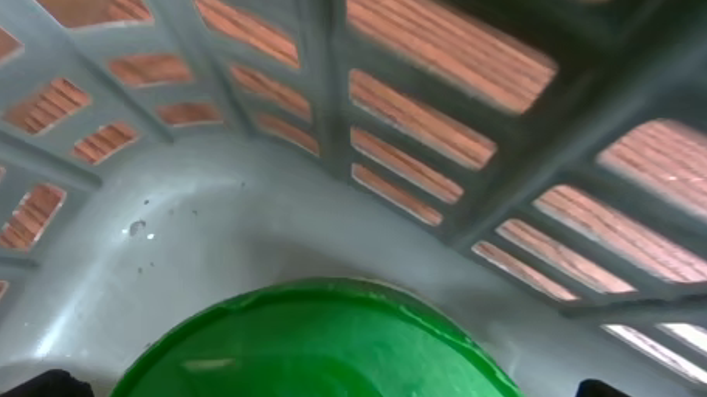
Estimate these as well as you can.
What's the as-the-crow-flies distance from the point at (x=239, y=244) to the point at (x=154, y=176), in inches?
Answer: 1.4
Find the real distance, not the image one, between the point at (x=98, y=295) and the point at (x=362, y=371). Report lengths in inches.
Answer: 4.4
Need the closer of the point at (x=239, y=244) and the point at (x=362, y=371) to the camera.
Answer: point at (x=362, y=371)
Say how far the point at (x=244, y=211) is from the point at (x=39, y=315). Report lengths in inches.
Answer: 2.8
